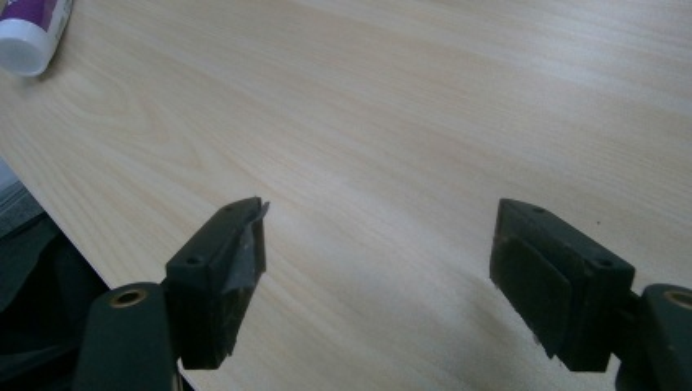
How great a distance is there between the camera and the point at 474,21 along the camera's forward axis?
0.651 ft

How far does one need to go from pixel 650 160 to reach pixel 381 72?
0.12 metres

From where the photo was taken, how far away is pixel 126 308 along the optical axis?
0.197 feet

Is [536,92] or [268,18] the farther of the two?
[268,18]

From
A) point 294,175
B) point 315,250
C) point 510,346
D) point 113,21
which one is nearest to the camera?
point 510,346

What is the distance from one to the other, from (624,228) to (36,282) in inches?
10.06

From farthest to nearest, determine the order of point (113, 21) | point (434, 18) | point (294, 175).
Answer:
point (113, 21) → point (434, 18) → point (294, 175)

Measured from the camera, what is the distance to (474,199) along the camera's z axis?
0.459 feet

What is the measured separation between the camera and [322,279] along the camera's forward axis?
13.3 cm

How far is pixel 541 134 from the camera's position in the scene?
0.494 feet

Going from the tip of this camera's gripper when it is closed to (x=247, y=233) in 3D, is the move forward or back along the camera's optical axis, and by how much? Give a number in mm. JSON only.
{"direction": "back", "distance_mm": 30}

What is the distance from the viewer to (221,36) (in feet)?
0.77

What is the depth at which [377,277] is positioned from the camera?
0.13 metres

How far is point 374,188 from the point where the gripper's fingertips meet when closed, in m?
0.04

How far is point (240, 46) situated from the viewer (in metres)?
0.23

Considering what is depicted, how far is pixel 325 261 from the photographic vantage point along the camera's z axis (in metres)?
0.14

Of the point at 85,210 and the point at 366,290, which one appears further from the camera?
the point at 85,210

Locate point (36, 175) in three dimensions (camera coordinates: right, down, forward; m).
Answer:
(-0.169, -0.011, 0.192)

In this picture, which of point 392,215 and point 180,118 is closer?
point 392,215

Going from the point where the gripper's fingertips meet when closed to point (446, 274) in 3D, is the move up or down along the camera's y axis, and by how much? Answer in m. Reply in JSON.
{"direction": "down", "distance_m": 0.022}

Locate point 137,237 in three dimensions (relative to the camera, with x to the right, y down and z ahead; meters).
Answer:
(-0.093, 0.019, 0.158)

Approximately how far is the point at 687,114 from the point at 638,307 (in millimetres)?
130

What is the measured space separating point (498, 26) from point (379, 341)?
0.17m

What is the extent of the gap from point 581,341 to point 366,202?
92mm

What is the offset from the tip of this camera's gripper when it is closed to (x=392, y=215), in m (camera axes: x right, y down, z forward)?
(0.010, 0.002, 0.030)

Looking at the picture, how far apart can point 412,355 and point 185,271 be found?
81 mm

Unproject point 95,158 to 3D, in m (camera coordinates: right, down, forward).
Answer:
(-0.136, -0.020, 0.191)
